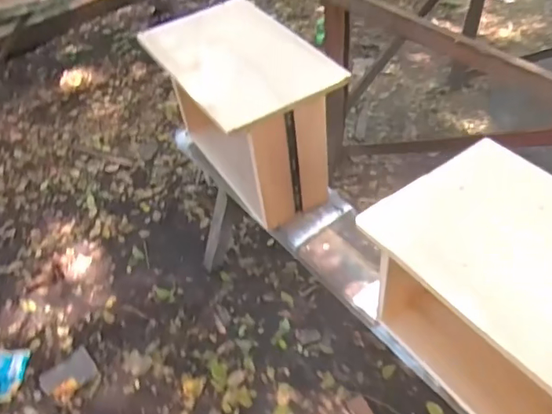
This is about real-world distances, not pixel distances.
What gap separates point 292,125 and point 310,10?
5.905 feet

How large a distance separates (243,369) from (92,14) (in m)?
2.120

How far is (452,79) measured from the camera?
215.9cm

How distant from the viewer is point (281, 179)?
1.178 m

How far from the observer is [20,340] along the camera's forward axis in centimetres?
152.0

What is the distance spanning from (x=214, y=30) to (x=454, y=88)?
52.54 inches

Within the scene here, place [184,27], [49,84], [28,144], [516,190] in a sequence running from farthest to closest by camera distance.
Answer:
1. [49,84]
2. [28,144]
3. [184,27]
4. [516,190]

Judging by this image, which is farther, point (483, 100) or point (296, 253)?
point (483, 100)

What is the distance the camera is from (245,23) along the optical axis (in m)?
1.221

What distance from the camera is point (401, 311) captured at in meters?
1.080

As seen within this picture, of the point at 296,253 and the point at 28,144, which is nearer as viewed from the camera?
the point at 296,253

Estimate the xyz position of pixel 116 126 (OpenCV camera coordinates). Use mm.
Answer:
(-688, -346, 2130)

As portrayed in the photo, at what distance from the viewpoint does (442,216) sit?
81.1cm

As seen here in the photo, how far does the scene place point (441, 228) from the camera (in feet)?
2.623

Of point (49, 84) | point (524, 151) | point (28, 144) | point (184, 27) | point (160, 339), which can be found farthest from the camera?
point (49, 84)

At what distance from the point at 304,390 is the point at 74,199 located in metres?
1.133

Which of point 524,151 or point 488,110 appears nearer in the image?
point 524,151

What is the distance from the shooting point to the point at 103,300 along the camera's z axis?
162.0cm

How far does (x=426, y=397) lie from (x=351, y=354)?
0.239m

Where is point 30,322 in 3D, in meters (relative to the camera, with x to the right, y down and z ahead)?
(-0.787, 0.372, 1.572)

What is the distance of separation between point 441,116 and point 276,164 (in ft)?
3.855

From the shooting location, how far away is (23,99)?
7.336 ft

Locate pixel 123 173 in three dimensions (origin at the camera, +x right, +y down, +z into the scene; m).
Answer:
(-0.612, -0.133, 1.975)
